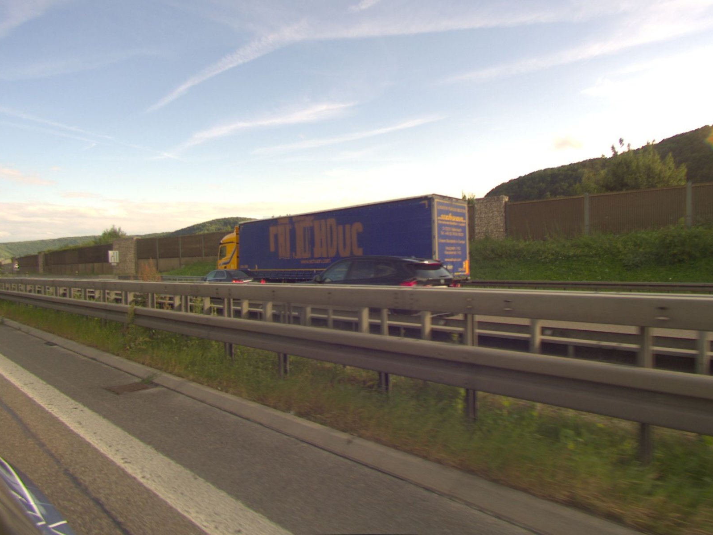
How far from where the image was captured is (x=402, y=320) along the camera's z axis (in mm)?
5992

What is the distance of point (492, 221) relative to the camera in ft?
52.9

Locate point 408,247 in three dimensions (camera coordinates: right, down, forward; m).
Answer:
(2.06, -0.76, 17.43)

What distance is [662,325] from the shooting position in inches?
104

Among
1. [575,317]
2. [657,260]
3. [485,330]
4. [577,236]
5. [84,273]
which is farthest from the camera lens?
[84,273]

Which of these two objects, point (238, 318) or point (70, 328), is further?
point (70, 328)

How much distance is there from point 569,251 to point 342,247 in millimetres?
13437

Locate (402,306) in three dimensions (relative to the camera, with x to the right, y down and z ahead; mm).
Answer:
(416, 344, 4013)

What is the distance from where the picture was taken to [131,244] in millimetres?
64639

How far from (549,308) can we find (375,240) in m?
15.6

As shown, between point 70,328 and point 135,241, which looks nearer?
point 70,328

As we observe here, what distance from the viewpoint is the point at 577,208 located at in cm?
2629

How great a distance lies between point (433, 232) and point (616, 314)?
14.0m

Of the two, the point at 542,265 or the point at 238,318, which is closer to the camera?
the point at 238,318

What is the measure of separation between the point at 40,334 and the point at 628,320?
12.1 m

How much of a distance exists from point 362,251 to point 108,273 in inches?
2465

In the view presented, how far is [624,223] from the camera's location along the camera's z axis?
2465cm

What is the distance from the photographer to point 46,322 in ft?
38.0

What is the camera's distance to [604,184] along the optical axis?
27.4 metres

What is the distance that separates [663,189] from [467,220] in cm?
1713

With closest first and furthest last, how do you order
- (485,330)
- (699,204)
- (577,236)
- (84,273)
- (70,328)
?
(485,330) < (70,328) < (699,204) < (577,236) < (84,273)

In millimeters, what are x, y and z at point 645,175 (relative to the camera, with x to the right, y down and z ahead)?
(17552, -5436, 26311)

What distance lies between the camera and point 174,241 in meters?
59.5
